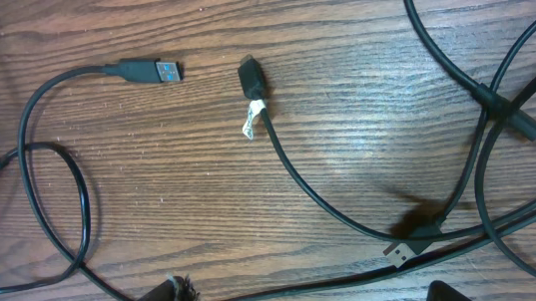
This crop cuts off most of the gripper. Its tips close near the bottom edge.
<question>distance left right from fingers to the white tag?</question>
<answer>3 centimetres to the left</answer>
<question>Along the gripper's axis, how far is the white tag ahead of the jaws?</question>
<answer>10 centimetres</answer>
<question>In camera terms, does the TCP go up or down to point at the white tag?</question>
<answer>up</answer>
